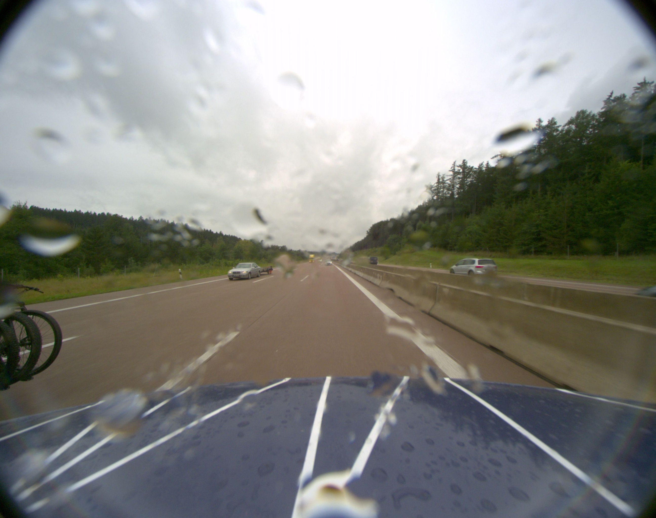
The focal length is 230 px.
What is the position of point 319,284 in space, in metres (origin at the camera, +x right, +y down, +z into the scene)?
(-0.66, 1.50, 14.81)

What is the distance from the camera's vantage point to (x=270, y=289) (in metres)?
13.2

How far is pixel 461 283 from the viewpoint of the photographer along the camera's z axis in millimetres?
8735

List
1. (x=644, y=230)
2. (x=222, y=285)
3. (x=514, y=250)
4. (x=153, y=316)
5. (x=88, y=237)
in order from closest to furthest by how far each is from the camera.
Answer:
(x=153, y=316) → (x=222, y=285) → (x=644, y=230) → (x=514, y=250) → (x=88, y=237)

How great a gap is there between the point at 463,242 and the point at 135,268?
7168 cm

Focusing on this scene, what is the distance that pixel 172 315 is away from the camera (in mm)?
7465

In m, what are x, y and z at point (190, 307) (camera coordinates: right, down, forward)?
(-5.18, 1.72, 8.61)

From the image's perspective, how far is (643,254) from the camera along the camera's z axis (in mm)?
25686

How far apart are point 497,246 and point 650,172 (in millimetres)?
22194

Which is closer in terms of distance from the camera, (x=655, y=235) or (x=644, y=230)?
(x=655, y=235)

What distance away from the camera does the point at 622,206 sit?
27804 millimetres

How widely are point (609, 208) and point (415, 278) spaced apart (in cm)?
3525

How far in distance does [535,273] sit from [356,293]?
28774mm

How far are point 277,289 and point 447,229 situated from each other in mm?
73739

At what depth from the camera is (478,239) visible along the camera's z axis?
184 feet

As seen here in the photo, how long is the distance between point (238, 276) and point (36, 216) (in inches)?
1349

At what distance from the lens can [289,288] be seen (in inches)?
534

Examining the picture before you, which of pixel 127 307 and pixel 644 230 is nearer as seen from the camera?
pixel 127 307

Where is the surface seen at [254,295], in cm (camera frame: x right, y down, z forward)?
(-362, 163, 1118)

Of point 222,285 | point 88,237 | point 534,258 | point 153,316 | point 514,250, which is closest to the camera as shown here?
point 153,316

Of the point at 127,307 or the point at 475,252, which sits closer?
the point at 127,307

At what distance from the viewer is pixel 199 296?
11.3 meters

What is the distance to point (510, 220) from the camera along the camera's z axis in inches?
1840
